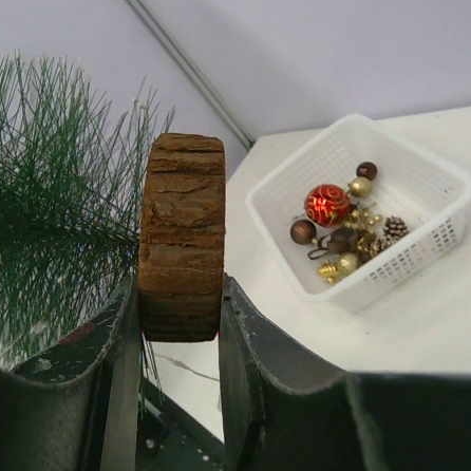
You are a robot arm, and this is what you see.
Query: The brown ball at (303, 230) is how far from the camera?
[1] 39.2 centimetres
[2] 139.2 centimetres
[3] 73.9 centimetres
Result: [3]
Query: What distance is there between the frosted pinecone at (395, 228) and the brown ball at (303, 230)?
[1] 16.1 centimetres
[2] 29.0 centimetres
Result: [1]
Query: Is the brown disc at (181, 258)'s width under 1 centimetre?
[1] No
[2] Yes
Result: [1]
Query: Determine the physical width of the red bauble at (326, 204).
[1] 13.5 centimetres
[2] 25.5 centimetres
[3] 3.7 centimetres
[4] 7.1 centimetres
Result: [4]
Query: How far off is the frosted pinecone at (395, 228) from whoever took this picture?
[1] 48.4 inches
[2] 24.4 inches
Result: [2]
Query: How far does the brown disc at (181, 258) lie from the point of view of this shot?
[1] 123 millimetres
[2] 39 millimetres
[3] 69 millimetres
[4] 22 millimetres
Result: [1]
